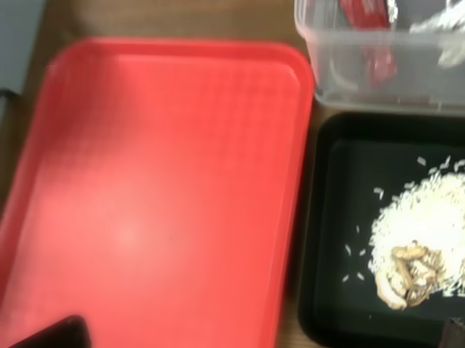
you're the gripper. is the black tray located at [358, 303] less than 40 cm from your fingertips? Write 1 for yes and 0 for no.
1
